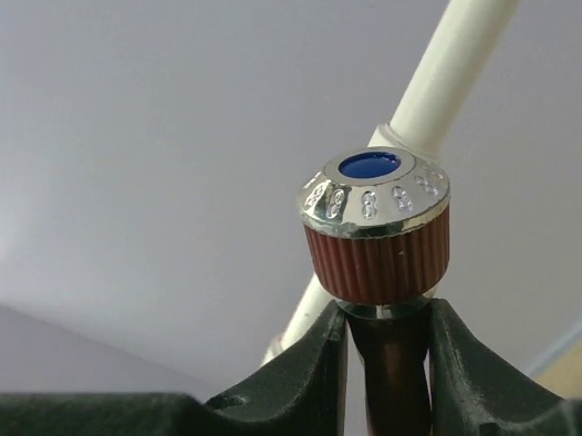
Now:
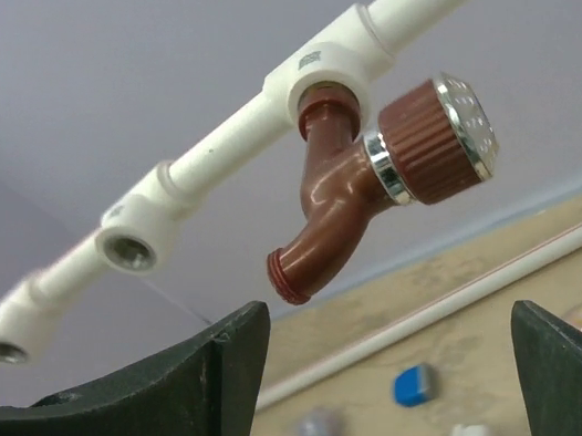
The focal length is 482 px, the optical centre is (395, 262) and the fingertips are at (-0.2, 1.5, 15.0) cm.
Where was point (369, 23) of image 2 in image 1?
[393, 137]
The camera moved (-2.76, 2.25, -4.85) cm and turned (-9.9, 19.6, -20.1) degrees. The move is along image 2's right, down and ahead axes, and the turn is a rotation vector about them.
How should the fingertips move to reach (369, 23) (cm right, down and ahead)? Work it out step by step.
In image 1: (393, 137)
Lens distortion: small
With the camera's turn undone = (393, 137) rotated by (9.9, -19.6, 20.1) degrees = (284, 13)
Shift in x = 284 - 369 = -85 px
Pixels from centre = 284 - 395 = -111 px
Depth = (focal length · move right - pixels from centre · move ahead) / shift = (482 · (-2.76) - (-111) · (-4.85)) / (-85) = (-1330.32 - 538.35) / (-85) = -1868.67 / (-85) = 22.0 cm
Right of the camera = (x - centre x) · depth / focal length = (369 - 395) · 22.0 / 482 = -1.2 cm
Down from the camera = (y - centre y) · depth / focal length = (23 - 262) · 22.0 / 482 = -10.9 cm
Offset = (right, down, depth) - fingertips = (-1.2, -10.9, 22.0) - (-0.2, 1.5, 15.0) = (-1.0, -12.4, 7.0) cm
Between the fingers? no
